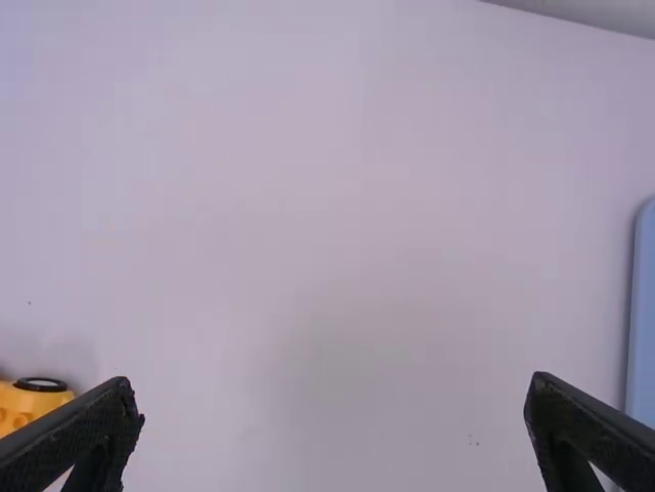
Q1. How should I move — left/right, up/down — so the gripper aims at the car located at [28, 402]? Answer in inches.
A1. Left 6.8 inches and down 4.1 inches

Q2. tcp to the car located at [28, 402] along the approach axis, how far
Answer in inches.
A2. 3.8 inches

